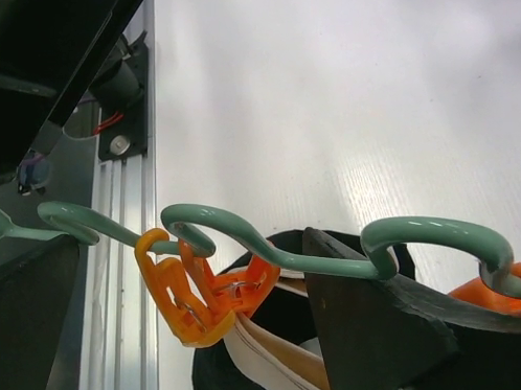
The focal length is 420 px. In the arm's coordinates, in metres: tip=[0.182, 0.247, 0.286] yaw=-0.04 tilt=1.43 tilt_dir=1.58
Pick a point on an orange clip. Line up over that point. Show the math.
Orange clip: at (198, 333)
Where the gripper would land: (293, 355)
Offset right in the image ≈ -0.003 m
Offset up in the image ≈ -0.028 m (measured in the arm's xy plane; from this camera angle, the point appears above the landing spot)
Image right, in the arm's axes = (cos(yaw), sin(yaw)) = (cos(-0.04), sin(-0.04)) = (0.999, -0.040)
Image up, in the arm's axes = (-sin(yaw), cos(yaw)) = (0.040, 0.999)
Move = offset right · image right + offset up · image up = -0.003 · (0.999, -0.040) + (-0.028) · (0.040, 0.999) = (-0.004, -0.028) m
Goal = tip + move = (0.182, 0.247) + (-0.004, -0.028) = (0.178, 0.219) m
Length of the move = √((-0.004)² + (-0.028)²) = 0.028 m
Lined up to begin with (within 0.02 m)? 0.028 ≥ 0.02, so no
